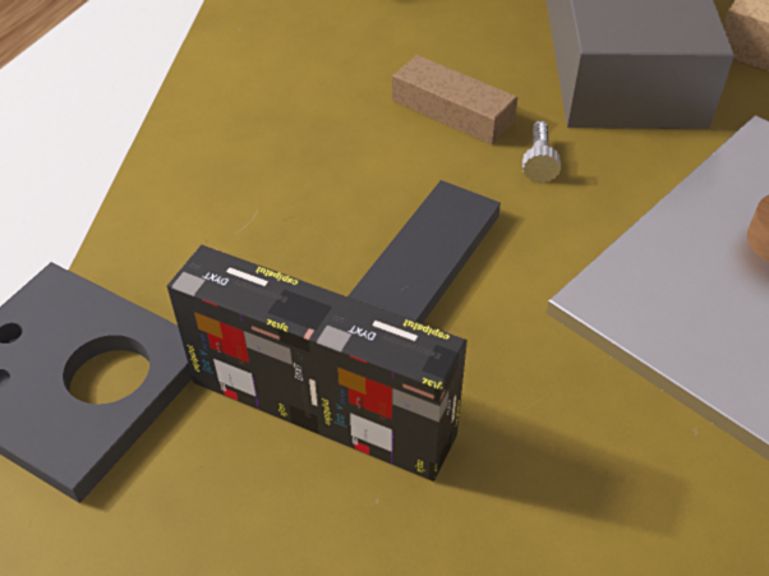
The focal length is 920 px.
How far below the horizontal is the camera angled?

approximately 49 degrees

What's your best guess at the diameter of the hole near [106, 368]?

approximately 36 millimetres

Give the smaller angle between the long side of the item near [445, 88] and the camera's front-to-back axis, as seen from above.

approximately 54 degrees

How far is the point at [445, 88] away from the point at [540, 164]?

approximately 72 millimetres

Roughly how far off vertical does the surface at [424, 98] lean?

approximately 0 degrees

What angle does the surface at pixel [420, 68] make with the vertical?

approximately 90 degrees

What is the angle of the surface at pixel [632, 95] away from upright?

approximately 0 degrees

